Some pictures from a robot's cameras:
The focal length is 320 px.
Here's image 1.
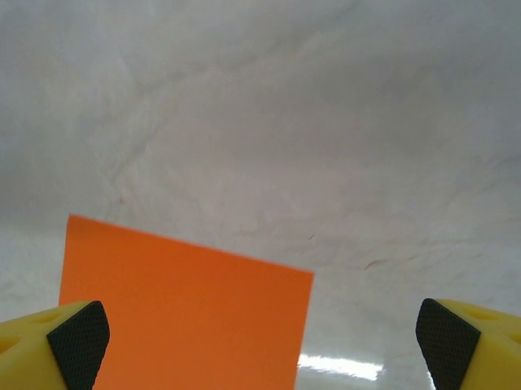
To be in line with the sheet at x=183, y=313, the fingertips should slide 0.051 meters to the left.
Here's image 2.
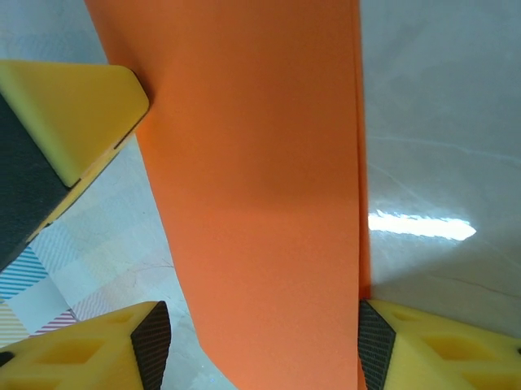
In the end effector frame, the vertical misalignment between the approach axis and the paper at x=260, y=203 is 0.027 meters up.
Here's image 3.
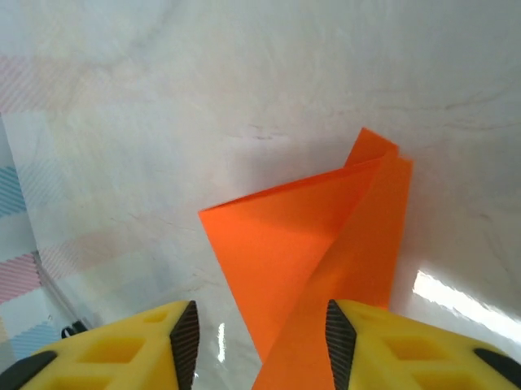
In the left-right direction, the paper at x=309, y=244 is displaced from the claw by 0.018 meters to the right.
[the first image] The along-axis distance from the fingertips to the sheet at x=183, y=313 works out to 0.090 meters.
